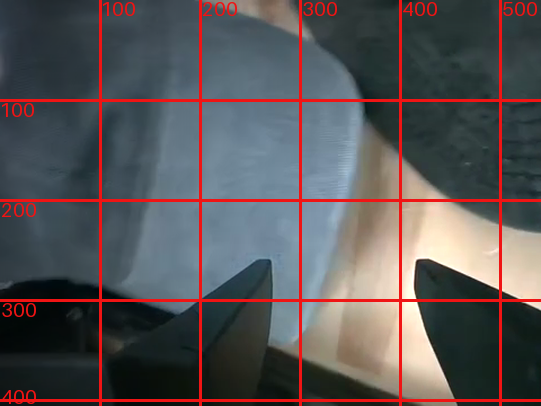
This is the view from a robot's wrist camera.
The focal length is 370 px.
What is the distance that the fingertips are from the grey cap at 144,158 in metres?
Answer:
0.076 metres
